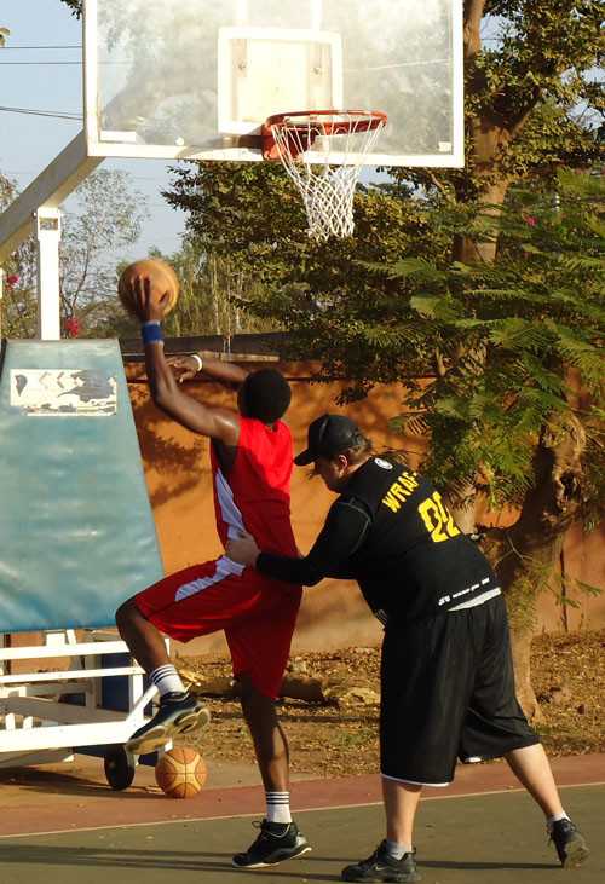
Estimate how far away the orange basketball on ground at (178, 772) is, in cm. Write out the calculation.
Opposite edges: (181, 746), (181, 799)
Actual span: about 26.6 cm
Apparent span = 799 - 746 = 53 px
Focal length: about 1610 px
Depth = focal length * actual span / apparent span = 1610 * 26.6 / 53 = 808.0 cm
